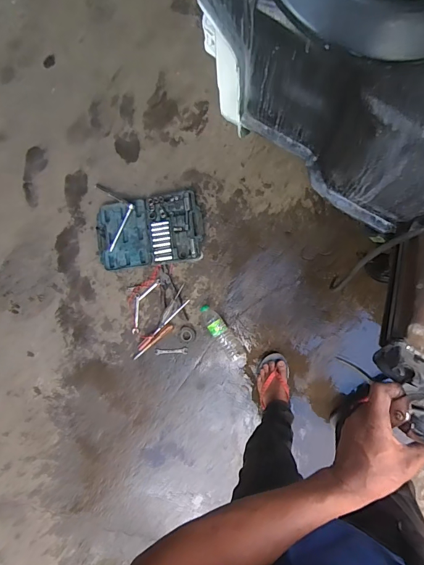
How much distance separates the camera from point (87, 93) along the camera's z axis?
1328 mm

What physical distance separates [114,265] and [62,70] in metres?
0.711

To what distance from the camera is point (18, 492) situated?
4.321 ft

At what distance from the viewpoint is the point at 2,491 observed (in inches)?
52.49

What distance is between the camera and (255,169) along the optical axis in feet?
4.187

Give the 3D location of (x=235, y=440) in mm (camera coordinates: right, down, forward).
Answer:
(83, 561, 1253)

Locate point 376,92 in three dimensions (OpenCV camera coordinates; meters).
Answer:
(0.167, -0.192, 0.394)

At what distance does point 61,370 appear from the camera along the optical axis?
1.320 metres

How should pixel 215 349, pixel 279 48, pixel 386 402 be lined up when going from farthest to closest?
pixel 215 349, pixel 279 48, pixel 386 402

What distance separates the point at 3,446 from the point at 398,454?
141.2 centimetres

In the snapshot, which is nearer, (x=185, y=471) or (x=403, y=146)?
(x=403, y=146)

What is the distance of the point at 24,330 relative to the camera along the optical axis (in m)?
1.358

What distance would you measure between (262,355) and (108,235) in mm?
695

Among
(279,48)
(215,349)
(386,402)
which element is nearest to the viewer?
(386,402)

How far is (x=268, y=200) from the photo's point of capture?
4.177ft

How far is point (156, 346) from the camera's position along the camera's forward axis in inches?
51.35

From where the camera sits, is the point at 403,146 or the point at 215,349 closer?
the point at 403,146

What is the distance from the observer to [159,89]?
1.322 metres

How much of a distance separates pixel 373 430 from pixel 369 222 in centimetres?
34.8

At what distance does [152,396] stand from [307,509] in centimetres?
98.1

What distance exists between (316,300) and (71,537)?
1271 mm

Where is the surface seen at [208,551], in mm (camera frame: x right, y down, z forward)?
(-3, 267, 340)

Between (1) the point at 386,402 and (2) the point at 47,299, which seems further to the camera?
(2) the point at 47,299
